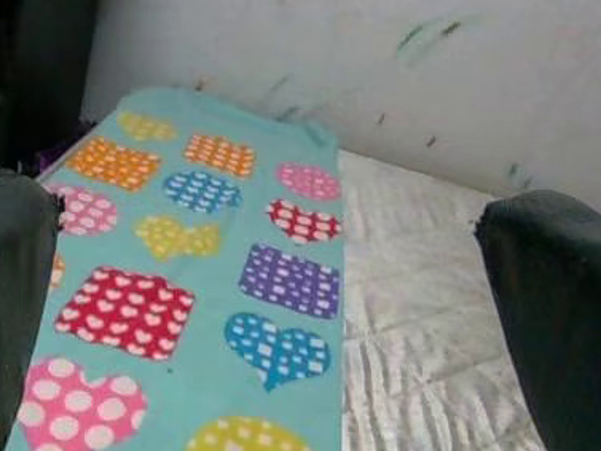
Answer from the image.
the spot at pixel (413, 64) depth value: 53 in.
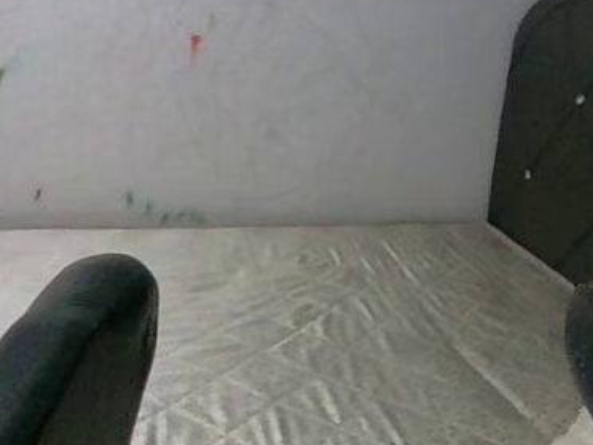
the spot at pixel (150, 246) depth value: 51 in.
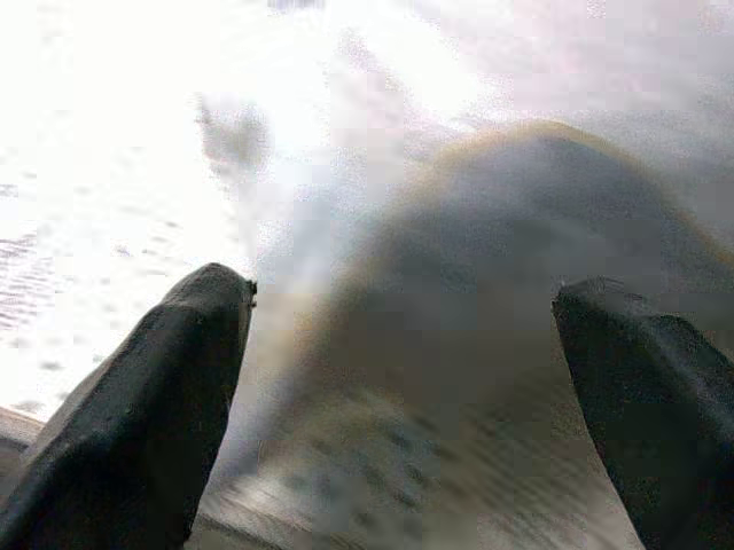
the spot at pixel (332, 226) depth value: 5 in.
